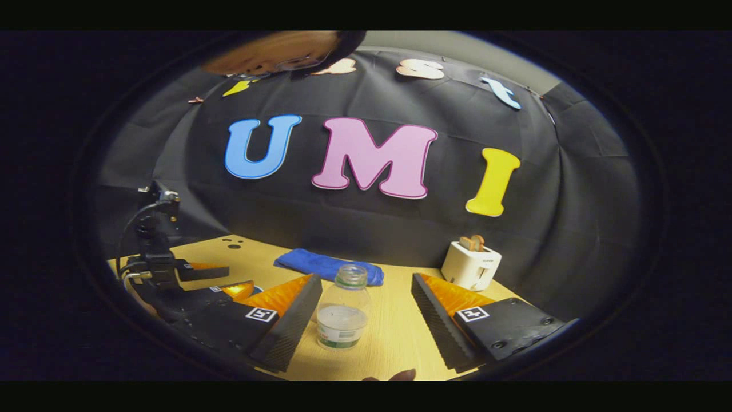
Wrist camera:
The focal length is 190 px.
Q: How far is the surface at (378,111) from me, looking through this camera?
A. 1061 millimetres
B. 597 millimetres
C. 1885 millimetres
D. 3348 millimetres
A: B
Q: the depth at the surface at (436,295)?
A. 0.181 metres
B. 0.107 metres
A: B
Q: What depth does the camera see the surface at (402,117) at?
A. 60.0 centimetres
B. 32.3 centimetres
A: A
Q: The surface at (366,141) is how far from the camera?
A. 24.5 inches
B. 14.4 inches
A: A
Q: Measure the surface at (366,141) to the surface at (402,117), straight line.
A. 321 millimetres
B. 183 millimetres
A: B
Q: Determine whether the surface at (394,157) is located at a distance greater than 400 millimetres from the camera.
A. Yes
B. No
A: A
